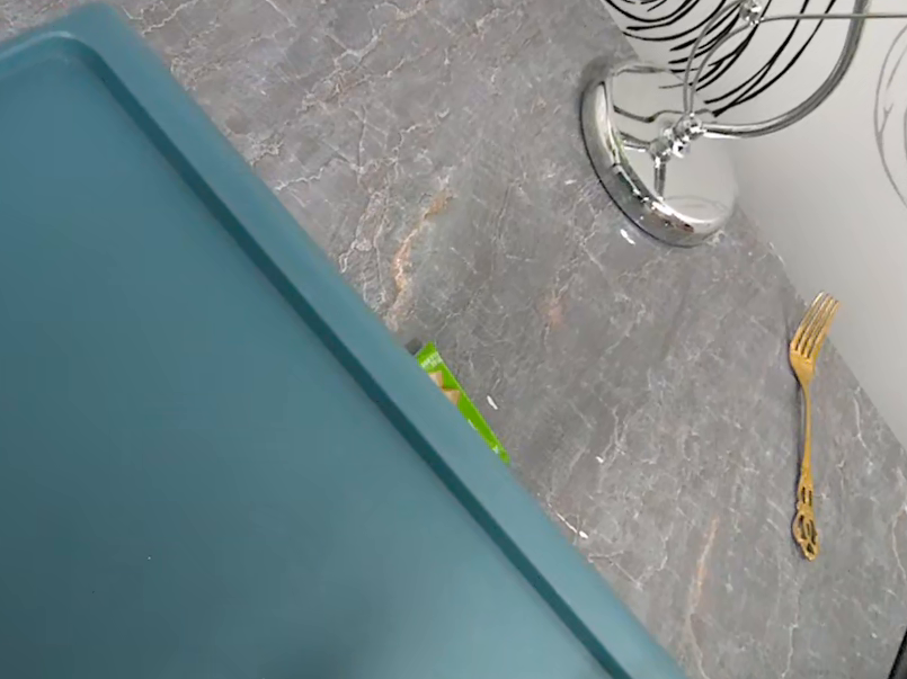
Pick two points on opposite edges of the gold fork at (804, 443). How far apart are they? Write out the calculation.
True size: about 18.7 cm
Edges: (796, 541), (816, 298)
Size in the image = sqrt((816 - 796)^2 + (541 - 298)^2) = 244 px
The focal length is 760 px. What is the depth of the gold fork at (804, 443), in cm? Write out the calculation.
Depth = focal length * true size / size in the image = 760 * 18.7 / 244 = 58.2 cm
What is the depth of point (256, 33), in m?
0.445
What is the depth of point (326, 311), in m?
0.136
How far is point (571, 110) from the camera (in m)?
0.568
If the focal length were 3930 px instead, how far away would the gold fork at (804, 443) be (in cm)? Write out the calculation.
Depth = focal length * true size / size in the image = 3930 * 18.7 / 244 = 301.2 cm
